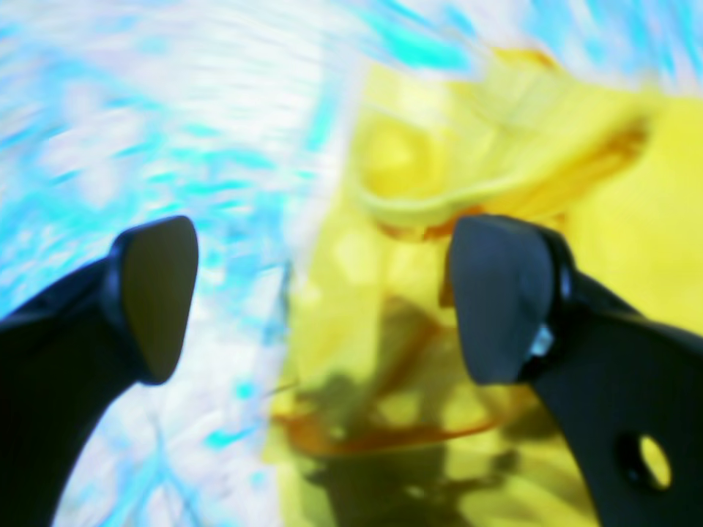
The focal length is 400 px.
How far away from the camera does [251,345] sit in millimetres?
217

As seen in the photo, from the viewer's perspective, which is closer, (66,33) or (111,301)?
(111,301)

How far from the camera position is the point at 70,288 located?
0.223ft

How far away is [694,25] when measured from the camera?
0.591ft

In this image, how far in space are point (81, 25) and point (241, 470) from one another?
325 millimetres

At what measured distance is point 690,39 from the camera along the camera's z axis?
0.180 m

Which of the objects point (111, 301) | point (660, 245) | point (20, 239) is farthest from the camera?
point (20, 239)

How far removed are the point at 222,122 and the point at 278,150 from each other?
43 millimetres

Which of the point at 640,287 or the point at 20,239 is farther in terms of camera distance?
the point at 20,239

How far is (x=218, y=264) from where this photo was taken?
0.741 ft

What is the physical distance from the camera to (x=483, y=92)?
20.0cm

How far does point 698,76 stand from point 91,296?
0.244m

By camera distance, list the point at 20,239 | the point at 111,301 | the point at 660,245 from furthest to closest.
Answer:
the point at 20,239, the point at 660,245, the point at 111,301

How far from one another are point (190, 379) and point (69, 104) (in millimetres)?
219

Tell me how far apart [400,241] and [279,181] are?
3.19 inches

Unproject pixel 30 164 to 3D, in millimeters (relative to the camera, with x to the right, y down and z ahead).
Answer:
(-237, -73, 283)

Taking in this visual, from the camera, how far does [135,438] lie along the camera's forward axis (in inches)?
8.94

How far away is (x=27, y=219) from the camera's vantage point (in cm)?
27.7

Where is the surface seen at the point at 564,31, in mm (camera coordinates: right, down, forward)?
(101, -110, 193)

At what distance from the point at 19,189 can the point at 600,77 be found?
375 millimetres

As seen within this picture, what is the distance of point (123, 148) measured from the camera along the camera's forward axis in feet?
0.840

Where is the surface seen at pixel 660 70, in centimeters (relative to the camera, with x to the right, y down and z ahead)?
(13.9, -8.7, 18.2)

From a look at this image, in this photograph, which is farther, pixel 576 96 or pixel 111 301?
pixel 576 96
